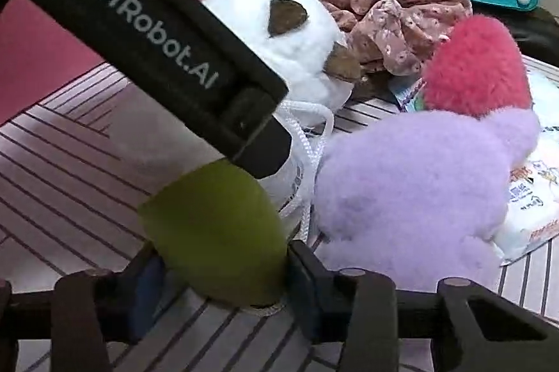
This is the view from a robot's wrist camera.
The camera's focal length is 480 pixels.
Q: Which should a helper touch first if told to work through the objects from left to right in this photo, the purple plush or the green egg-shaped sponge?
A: The green egg-shaped sponge.
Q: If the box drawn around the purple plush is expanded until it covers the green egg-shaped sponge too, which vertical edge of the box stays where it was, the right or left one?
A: Right.
